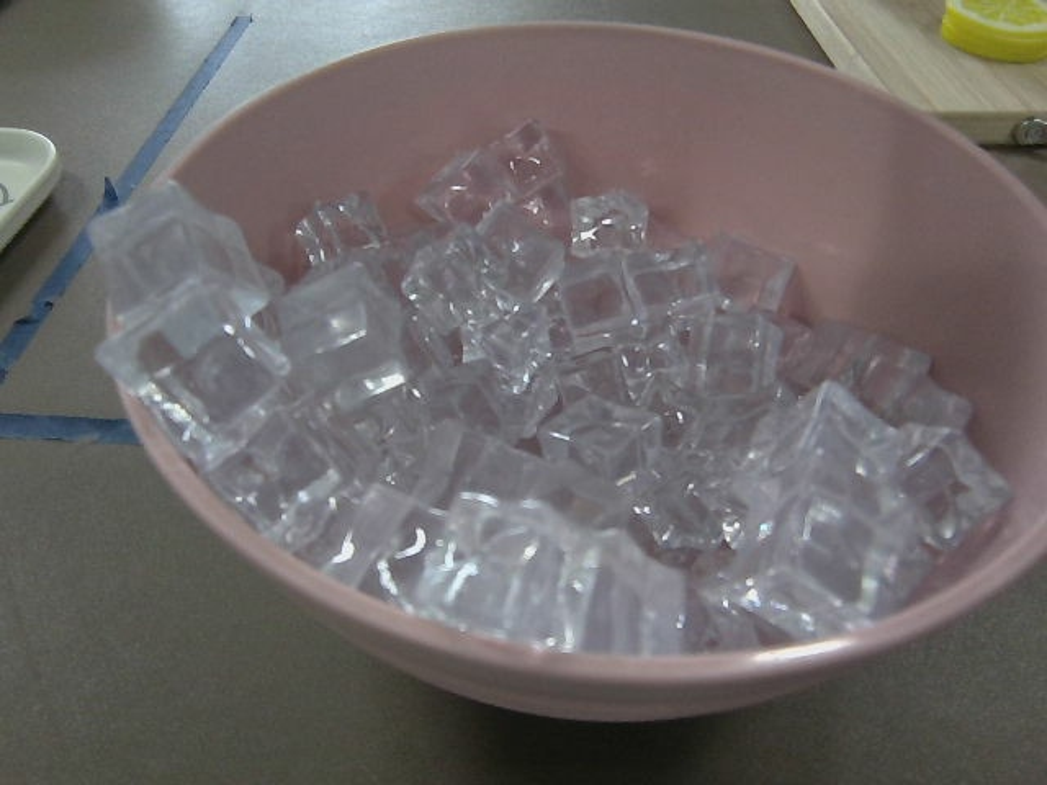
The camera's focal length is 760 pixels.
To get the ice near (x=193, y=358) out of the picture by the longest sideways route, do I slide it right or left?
right
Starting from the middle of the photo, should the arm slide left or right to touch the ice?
left
